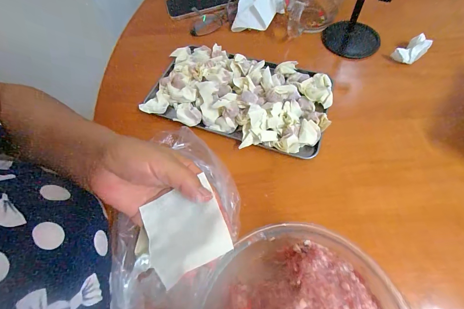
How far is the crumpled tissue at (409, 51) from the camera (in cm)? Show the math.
Opposite edges: (395, 61), (431, 39)
Actual size ≈ 6.7 cm
Size in pixels = sqrt((431 - 395)^2 + (61 - 39)^2) = 42 px
Focal length ≈ 240 px
Depth = focal length * actual size / size in pixels = 240 * 6.7 / 42 = 38.3 cm
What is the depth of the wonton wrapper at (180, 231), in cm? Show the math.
Opposite edges: (148, 259), (224, 217)
Actual size ≈ 7.7 cm
Size in pixels = sqrt((224 - 148)^2 + (259 - 217)^2) = 87 px
Depth = focal length * actual size / size in pixels = 240 * 7.7 / 87 = 21.2 cm
